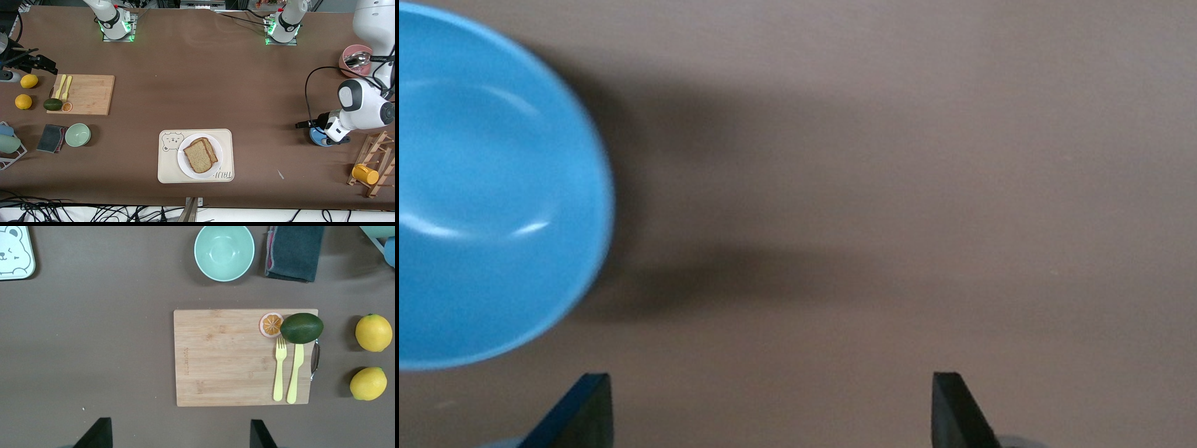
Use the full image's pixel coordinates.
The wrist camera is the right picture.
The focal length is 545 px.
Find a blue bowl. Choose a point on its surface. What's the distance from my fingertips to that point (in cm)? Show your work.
Where the fingertips would meet: at (774, 384), depth: about 16.4 cm
Blue bowl: at (455, 188), depth: about 22.3 cm
Forward = object depth - fingertip depth = 22.3 - 16.4 = 5.9 cm
Right of the fingertips: about -13.6 cm
Down from the fingertips: about -5.9 cm
Straight-line distance = sqrt(forward^2 + right^2 + down^2) = sqrt(5.9^2 + (-13.6)^2 + (-5.9)^2) = 16.0 cm
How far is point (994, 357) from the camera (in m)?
0.315
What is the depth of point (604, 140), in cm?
24.2
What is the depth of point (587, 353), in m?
0.266
